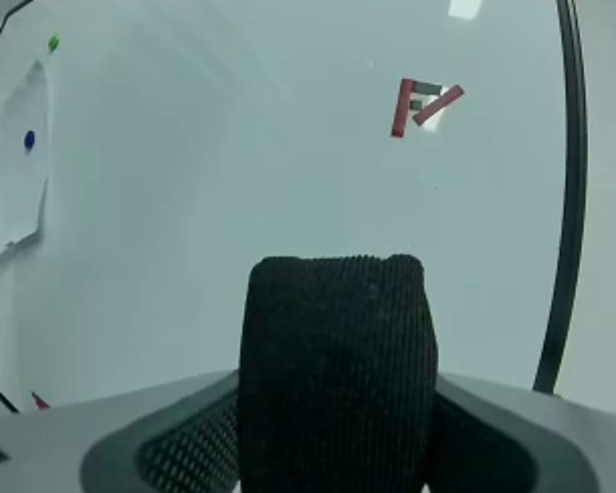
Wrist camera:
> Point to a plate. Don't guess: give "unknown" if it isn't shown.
unknown
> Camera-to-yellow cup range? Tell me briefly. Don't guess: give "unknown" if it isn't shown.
unknown
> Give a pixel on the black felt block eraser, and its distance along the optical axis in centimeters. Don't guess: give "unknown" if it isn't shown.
(x=336, y=354), 8.3 cm
